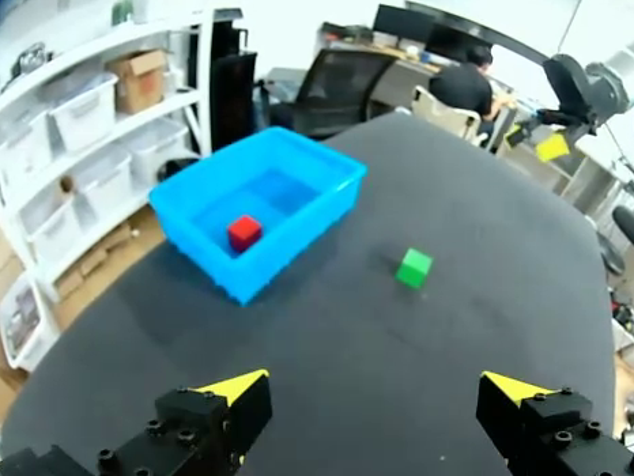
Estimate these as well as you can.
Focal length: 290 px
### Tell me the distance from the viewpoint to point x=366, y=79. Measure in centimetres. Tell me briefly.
In this image, the depth of point x=366, y=79 is roughly 125.2 centimetres.

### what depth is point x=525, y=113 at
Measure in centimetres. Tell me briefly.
Point x=525, y=113 lies at roughly 176.3 centimetres from the camera.

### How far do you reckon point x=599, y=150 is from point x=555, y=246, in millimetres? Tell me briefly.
From point x=599, y=150 to point x=555, y=246 it is 2464 millimetres.

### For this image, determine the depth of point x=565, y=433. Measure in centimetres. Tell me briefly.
Measured from the camera, point x=565, y=433 is 3.8 centimetres away.

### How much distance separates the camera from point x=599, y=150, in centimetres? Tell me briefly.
In camera coordinates, point x=599, y=150 has a depth of 156.2 centimetres.

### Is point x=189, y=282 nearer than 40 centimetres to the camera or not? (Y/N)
Y

